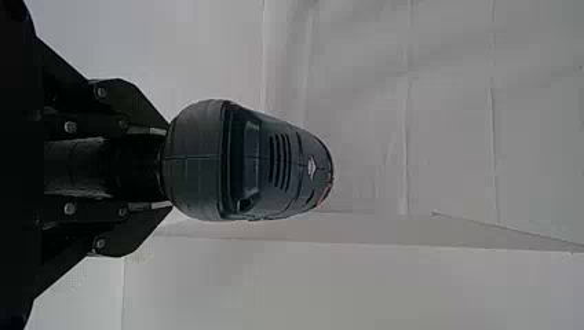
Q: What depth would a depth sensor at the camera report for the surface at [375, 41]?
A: 84.4 cm.
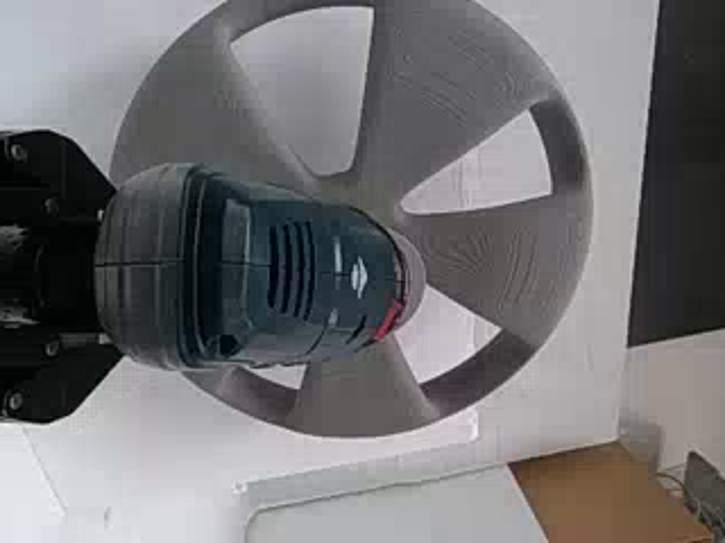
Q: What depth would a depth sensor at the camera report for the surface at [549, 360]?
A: 116.8 cm.
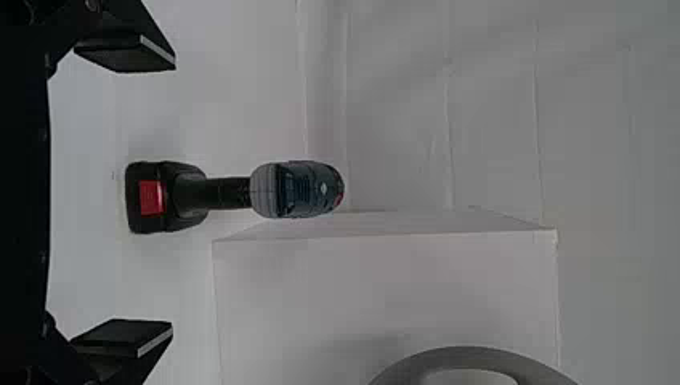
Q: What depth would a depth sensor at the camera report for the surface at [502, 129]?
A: 93.8 cm.
